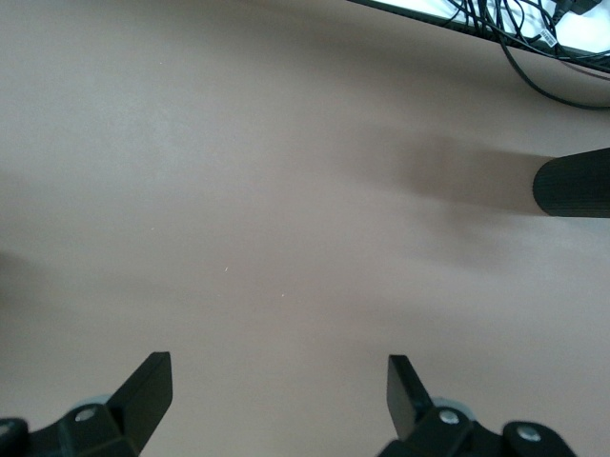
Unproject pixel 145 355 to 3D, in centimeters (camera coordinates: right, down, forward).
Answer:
(-26.0, 20.2, 58.7)

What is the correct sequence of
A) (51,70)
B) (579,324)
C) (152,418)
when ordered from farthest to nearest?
(579,324), (51,70), (152,418)

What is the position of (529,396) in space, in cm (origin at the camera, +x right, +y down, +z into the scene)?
(37.3, 28.0, 61.4)

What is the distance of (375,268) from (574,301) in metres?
0.341

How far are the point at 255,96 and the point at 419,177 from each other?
288 millimetres

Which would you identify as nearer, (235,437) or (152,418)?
(152,418)

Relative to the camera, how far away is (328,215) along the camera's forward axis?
0.586 metres

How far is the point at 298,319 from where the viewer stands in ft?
1.946

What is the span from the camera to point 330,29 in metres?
0.571

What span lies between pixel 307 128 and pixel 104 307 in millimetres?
428

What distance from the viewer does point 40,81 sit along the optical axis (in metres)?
0.559

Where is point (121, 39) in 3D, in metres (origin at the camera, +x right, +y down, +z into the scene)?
(-0.285, -0.293, 0.560)

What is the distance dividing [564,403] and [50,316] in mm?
857

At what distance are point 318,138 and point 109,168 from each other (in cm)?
33.0

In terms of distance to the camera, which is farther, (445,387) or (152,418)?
(445,387)

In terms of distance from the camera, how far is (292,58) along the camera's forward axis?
57.1 cm

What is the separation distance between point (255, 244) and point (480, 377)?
43.3cm

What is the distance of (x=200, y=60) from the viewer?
22.30 inches

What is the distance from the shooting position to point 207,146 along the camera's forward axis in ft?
1.882

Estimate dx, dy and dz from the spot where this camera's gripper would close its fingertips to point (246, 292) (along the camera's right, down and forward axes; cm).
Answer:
(-8.6, 4.0, 42.4)

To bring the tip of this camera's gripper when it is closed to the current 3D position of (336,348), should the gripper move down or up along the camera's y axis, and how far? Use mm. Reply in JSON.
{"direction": "down", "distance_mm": 133}

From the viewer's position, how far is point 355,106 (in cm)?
57.9

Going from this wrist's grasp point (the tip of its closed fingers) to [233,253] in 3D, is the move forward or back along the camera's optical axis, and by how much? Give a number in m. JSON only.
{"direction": "forward", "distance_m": 0.420}

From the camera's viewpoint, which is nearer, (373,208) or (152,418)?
(152,418)

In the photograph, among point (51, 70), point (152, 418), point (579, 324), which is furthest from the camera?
point (579, 324)

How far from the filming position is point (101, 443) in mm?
95

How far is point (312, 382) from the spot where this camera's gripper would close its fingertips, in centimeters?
47.5
